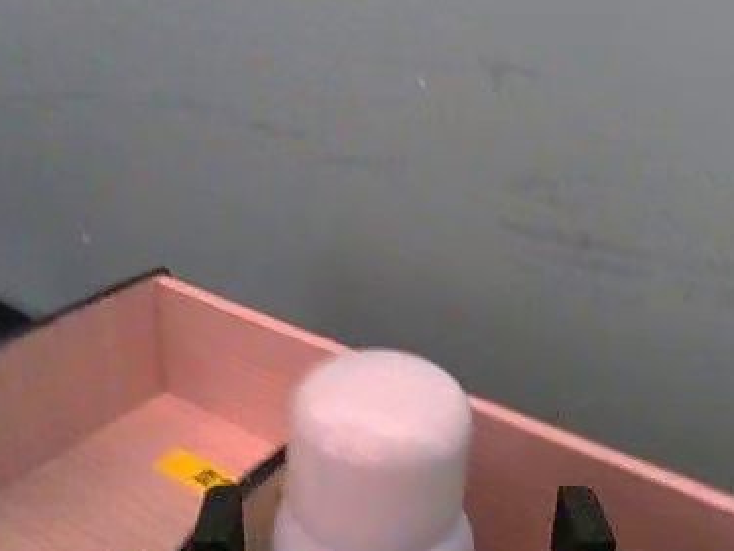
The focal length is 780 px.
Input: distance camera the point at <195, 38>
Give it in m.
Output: 0.373
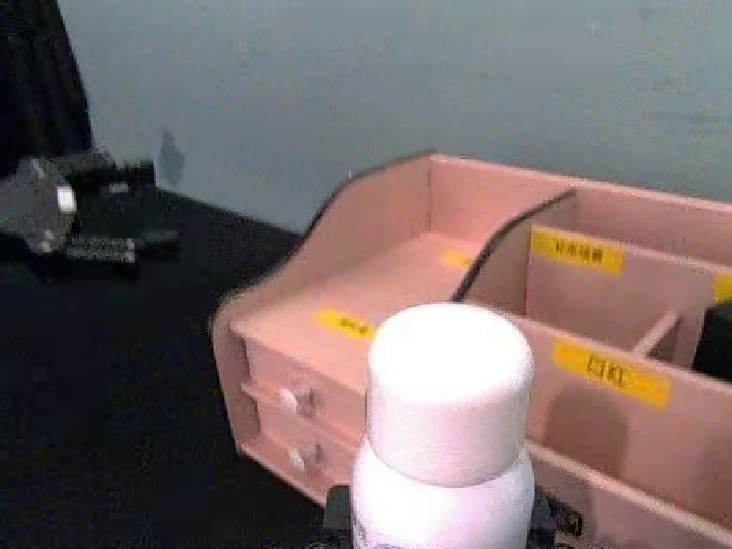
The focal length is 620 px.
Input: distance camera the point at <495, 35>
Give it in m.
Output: 0.452
